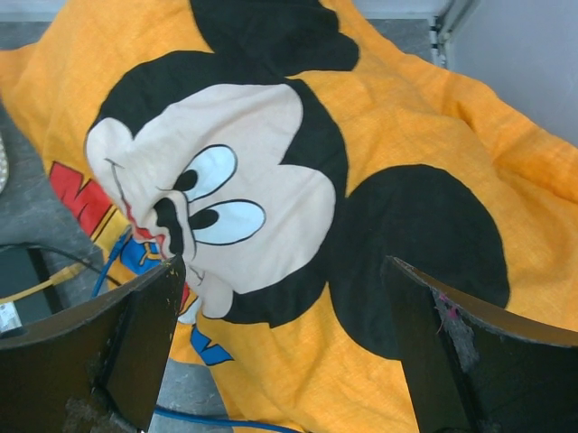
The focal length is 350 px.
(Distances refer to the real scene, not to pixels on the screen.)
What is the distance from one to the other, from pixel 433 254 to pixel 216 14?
0.879ft

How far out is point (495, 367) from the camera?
7.1 cm

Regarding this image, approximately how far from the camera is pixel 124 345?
0.095 m

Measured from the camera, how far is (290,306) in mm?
287

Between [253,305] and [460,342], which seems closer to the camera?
[460,342]

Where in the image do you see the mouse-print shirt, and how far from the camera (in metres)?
(433, 118), 0.280 metres

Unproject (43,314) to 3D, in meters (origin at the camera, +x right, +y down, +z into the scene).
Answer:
(-0.282, 0.112, 0.404)

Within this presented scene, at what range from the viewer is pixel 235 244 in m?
0.301

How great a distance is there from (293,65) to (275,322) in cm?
21.4

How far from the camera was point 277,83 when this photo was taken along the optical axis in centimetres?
28.3

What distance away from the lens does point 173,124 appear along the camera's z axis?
302mm

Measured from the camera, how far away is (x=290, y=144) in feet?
0.910

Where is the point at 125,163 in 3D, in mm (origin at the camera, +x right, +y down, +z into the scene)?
(-151, -50, 330)

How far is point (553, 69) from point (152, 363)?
1.423 feet

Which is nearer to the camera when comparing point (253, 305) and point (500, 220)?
point (500, 220)

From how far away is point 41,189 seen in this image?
45.5 centimetres

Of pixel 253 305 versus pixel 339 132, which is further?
pixel 253 305

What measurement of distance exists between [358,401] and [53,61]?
0.442 m
